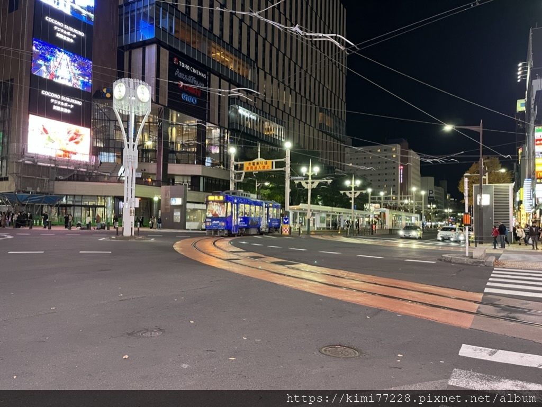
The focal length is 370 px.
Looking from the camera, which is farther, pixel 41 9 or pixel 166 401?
pixel 41 9

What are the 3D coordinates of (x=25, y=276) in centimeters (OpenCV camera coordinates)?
(-679, 201, 1035)

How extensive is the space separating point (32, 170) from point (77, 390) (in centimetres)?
5430

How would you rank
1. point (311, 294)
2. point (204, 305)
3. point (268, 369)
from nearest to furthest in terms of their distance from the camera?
point (268, 369)
point (204, 305)
point (311, 294)

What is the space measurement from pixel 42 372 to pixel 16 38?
58.9 m

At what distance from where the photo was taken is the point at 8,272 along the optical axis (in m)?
10.8

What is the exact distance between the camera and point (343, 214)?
62.8 m

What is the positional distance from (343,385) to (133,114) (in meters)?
26.8

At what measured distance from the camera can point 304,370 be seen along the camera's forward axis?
4391mm

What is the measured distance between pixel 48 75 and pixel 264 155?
30.7 metres

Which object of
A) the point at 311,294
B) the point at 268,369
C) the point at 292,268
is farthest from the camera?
the point at 292,268

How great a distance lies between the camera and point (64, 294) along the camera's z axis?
818cm

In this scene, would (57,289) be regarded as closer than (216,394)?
No

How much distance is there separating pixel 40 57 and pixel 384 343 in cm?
5792

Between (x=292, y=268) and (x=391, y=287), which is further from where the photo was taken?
(x=292, y=268)

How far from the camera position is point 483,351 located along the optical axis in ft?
17.2

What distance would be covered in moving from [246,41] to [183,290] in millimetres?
69796

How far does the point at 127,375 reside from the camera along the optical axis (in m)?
4.15

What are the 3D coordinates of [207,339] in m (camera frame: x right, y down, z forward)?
(-0.92, 1.97, 5.41)

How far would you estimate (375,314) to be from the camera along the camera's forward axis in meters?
7.16

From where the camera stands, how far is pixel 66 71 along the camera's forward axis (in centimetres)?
5178

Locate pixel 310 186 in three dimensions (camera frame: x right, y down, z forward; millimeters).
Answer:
(4412, -1954, 41844)

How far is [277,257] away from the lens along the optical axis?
16.8 metres
